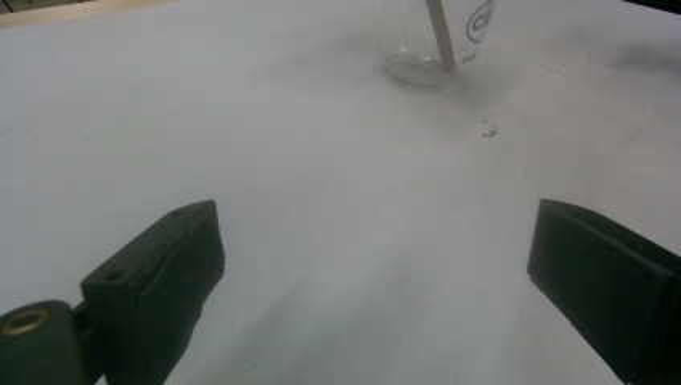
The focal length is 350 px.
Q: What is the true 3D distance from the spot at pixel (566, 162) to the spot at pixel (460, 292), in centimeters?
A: Around 12.5 cm.
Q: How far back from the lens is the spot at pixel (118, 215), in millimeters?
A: Around 155 mm.
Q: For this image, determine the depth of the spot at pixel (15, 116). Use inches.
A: Around 7.7 in.
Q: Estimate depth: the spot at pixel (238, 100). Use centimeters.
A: Around 22.6 cm.
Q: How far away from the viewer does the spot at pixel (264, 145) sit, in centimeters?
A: Around 19.7 cm.
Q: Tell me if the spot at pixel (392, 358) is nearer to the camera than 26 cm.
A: Yes.
